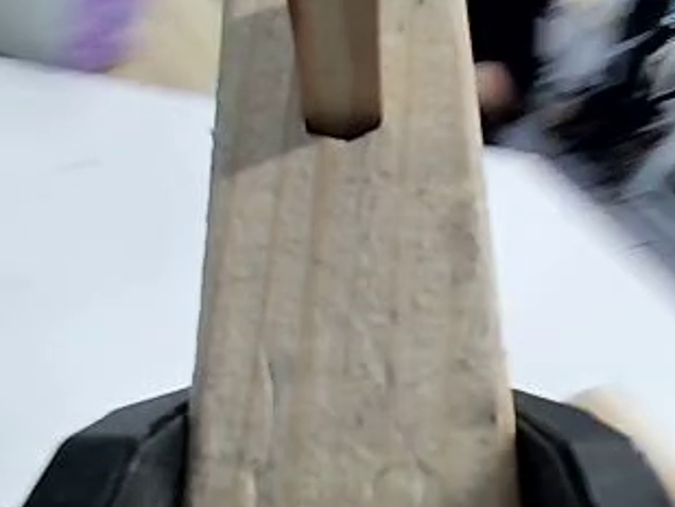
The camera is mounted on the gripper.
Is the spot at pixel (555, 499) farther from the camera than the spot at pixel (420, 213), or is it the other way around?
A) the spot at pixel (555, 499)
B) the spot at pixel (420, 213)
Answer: B
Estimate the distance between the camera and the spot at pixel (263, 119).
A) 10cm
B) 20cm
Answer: A
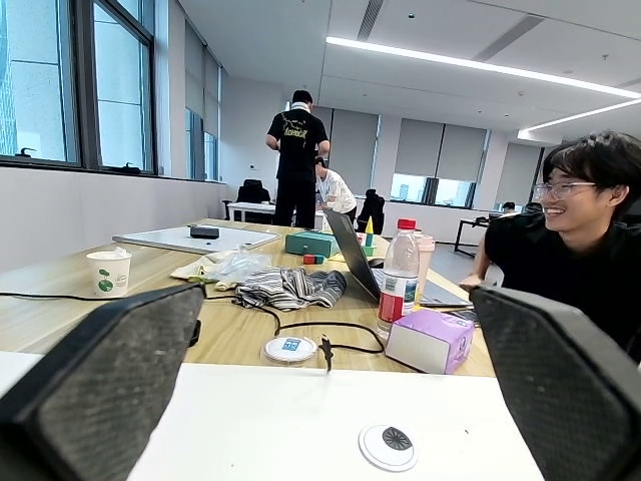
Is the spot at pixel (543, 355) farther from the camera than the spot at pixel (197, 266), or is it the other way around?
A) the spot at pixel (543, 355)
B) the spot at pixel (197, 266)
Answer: B
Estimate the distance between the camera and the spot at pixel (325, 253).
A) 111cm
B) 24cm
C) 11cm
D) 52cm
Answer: A
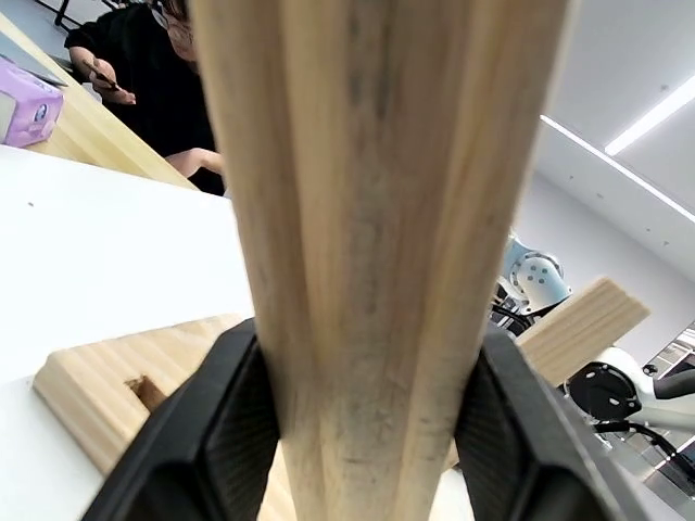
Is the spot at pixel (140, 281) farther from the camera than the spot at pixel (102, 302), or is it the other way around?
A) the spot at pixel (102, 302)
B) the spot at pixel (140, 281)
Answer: B
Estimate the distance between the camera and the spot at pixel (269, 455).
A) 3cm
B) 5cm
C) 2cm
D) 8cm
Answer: D
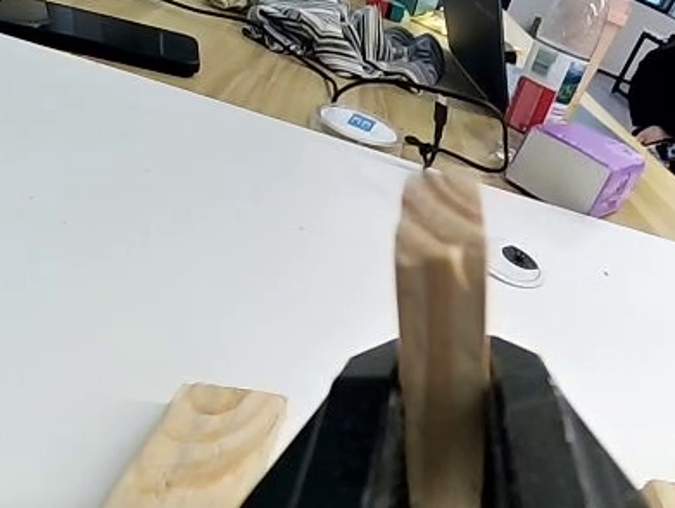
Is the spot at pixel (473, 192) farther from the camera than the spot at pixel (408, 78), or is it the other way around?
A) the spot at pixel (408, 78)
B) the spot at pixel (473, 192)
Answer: A
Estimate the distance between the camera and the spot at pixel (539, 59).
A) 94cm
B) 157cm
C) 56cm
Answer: C
